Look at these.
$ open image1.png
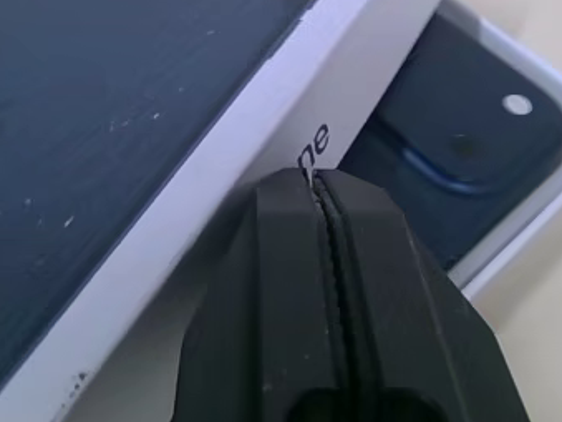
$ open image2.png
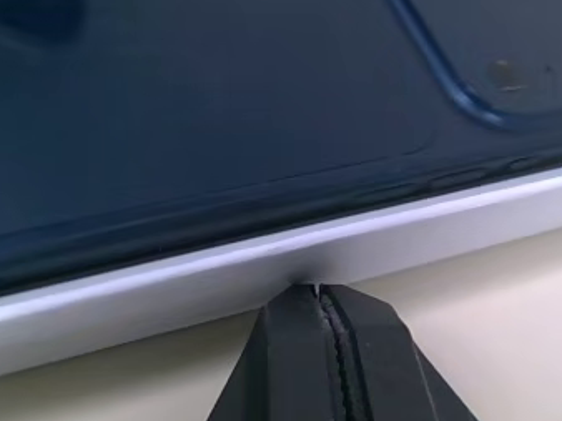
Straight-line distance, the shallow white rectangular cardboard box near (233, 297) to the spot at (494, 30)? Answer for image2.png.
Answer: 2.8 in.
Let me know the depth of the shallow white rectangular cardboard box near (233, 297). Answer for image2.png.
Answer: 3.6 in.
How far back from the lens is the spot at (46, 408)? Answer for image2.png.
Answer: 3.5 in.
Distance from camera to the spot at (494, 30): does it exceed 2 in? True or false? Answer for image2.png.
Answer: True.
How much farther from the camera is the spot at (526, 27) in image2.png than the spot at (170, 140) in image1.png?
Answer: 1.3 in.
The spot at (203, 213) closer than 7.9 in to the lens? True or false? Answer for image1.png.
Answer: True.
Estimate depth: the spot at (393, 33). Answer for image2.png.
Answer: 4.7 in.
